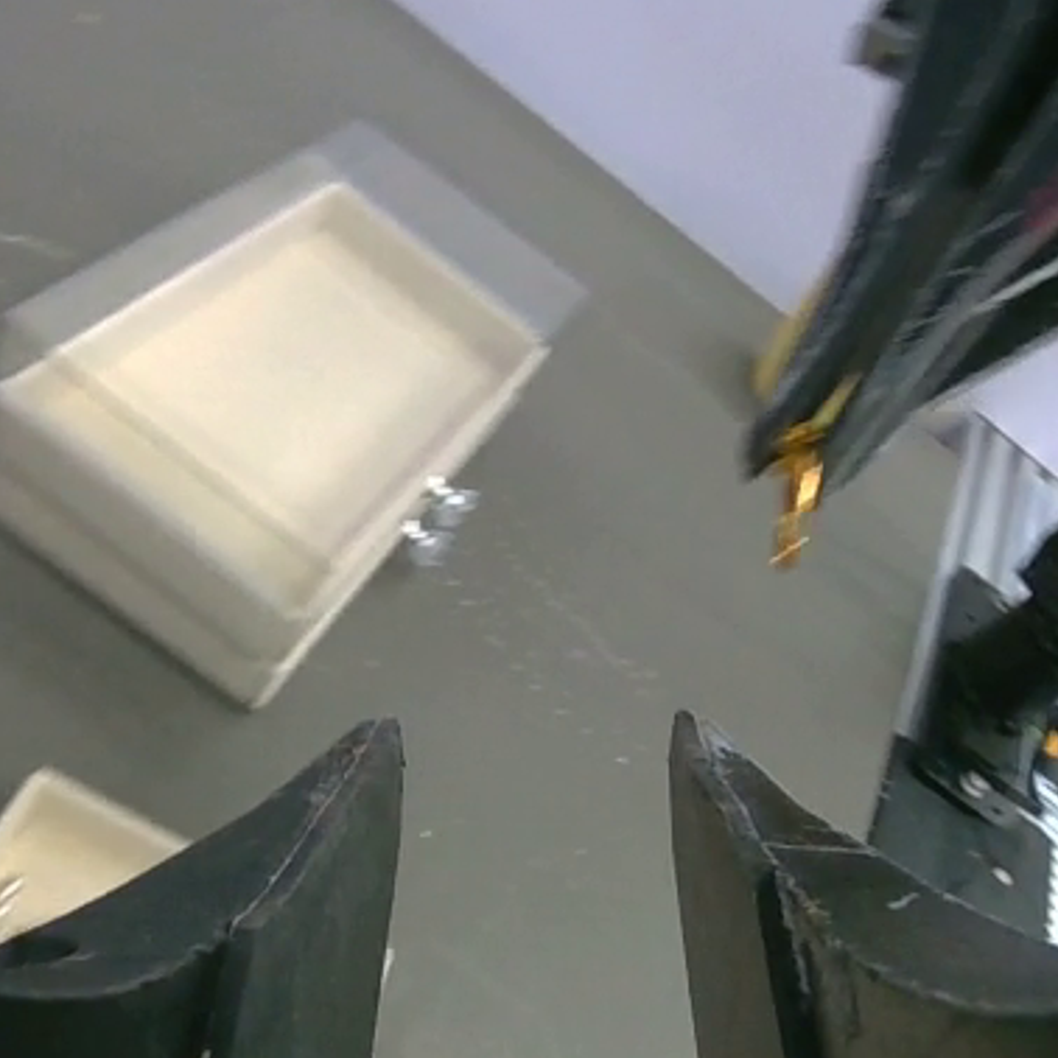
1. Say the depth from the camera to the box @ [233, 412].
43.7 cm
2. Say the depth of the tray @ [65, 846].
36.3 cm
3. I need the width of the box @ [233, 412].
17.4 cm
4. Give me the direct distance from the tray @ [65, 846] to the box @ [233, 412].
17.8 cm
